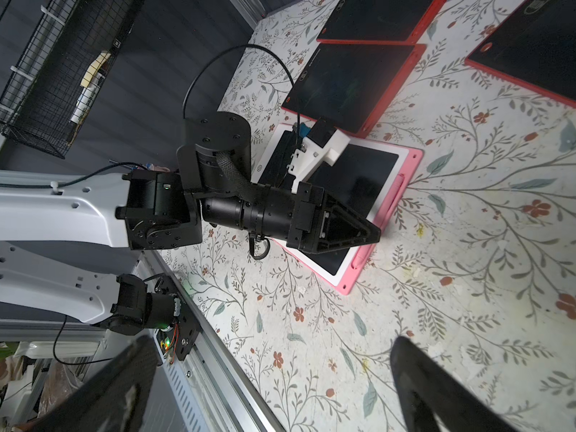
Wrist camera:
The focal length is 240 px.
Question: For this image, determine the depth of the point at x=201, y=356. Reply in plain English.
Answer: Estimated at 0.42 m.

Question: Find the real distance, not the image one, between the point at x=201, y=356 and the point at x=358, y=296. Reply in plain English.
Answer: approx 0.31 m

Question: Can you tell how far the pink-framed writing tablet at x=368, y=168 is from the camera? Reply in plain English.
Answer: Estimated at 0.33 m.

